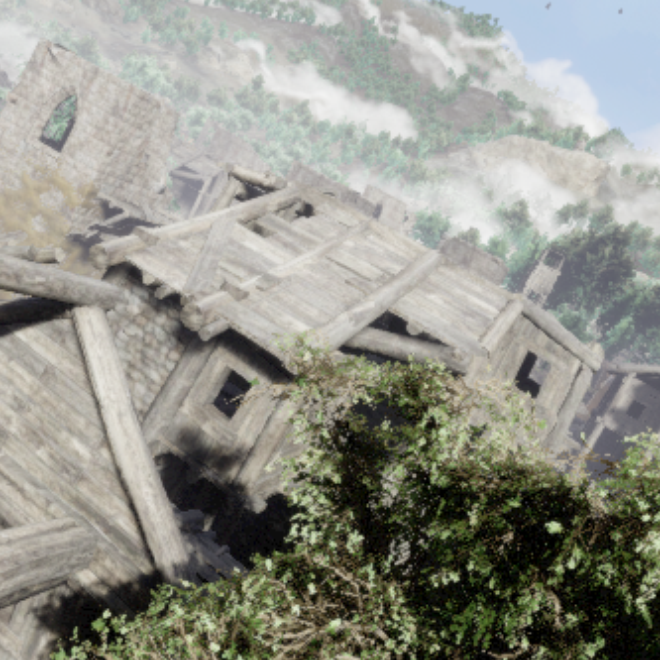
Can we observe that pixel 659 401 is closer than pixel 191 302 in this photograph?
No

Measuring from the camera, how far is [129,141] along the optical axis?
29455mm

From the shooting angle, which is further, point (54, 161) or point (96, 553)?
point (54, 161)

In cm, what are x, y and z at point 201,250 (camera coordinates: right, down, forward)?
(-271, -177, 1397)

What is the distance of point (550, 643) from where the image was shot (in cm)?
478

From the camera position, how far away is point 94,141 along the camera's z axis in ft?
94.7

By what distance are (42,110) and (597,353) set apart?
26605mm

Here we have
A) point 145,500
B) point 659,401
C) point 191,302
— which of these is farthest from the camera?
point 659,401

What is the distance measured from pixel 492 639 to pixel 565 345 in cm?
1079

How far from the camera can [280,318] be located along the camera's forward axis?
1288 cm

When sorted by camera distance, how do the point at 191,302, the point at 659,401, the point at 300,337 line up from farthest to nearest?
1. the point at 659,401
2. the point at 191,302
3. the point at 300,337

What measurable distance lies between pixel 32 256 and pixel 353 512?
5.83m

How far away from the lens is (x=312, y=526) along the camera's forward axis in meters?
6.40

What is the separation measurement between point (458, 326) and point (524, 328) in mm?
2406

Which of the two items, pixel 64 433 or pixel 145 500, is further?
pixel 64 433

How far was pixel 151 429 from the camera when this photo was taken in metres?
13.3

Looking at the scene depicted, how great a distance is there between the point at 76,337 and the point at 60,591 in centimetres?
357

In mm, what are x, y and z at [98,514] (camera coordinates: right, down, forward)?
(-3179, 2521, 9642)

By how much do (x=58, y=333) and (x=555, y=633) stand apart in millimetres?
8198

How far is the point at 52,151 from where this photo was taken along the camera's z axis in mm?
29629

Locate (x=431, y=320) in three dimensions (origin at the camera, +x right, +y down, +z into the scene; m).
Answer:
(2.29, -0.26, 13.99)

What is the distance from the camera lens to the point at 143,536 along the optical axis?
913 cm

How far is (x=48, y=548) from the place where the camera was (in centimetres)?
880
